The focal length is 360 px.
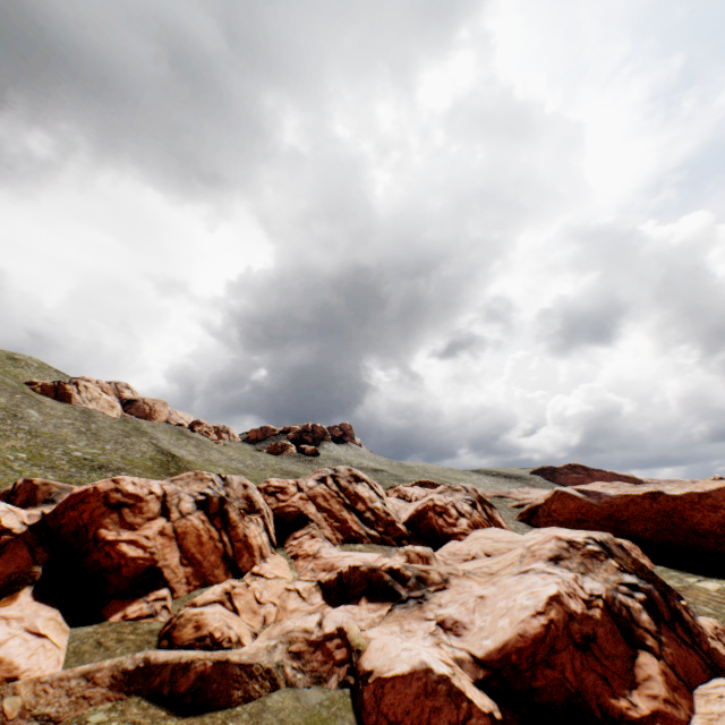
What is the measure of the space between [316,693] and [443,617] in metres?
7.41

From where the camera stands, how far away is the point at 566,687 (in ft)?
45.3

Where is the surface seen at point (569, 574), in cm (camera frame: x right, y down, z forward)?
(1073, 1102, 1881)

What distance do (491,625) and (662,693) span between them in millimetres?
6332

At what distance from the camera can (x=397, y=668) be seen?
14.7 metres

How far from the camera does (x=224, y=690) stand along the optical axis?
14609mm

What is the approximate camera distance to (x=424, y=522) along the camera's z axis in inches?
1522

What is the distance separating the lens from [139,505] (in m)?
24.1

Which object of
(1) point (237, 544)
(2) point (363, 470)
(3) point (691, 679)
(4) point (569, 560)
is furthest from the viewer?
(2) point (363, 470)

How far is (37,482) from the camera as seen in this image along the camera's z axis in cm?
2975

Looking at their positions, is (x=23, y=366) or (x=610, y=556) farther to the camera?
(x=23, y=366)

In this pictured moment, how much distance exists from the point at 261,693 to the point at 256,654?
63.0 inches

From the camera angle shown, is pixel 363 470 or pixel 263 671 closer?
pixel 263 671

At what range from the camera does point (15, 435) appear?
47.6 metres

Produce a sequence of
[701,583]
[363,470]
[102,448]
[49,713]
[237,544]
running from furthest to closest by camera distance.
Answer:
[363,470] → [102,448] → [701,583] → [237,544] → [49,713]

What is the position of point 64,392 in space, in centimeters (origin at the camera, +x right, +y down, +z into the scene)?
(-5898, 593, 7162)

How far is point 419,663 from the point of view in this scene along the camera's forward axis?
579 inches

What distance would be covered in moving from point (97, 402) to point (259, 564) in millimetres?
67704

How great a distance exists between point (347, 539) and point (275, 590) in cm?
1301

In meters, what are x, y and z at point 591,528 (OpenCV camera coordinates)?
(30.67, 22.19, 48.47)

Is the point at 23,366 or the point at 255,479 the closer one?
the point at 255,479

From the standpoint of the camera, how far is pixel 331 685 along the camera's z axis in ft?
52.1

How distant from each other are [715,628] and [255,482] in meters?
50.5
